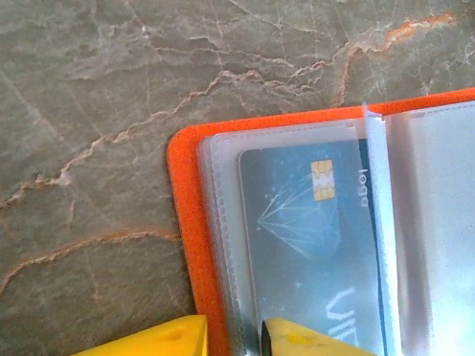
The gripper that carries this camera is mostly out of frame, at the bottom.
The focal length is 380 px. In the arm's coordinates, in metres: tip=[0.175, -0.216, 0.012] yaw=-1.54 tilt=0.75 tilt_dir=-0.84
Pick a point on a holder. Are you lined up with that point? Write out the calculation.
Holder: at (189, 248)
Spot straight below the gripper: (229, 339)
Error right in the picture: about -0.008 m
Error up in the picture: about 0.023 m
Picture right, in the arm's axes = (cos(yaw), sin(yaw)) = (cos(-1.54), sin(-1.54)) = (0.031, -1.000)
Picture up, in the arm's axes = (-sin(yaw), cos(yaw)) = (1.000, 0.031)
Move = error right * picture right + error up * picture up = -0.008 * (0.031, -1.000) + 0.023 * (1.000, 0.031) = (0.023, 0.009) m
Target = tip + move = (0.175, -0.216) + (0.023, 0.009) = (0.198, -0.207) m
Length of the move = sqrt(0.023^2 + 0.009^2) = 0.025 m
Lined up (within 0.02 m)? 0.025 >= 0.02, so no
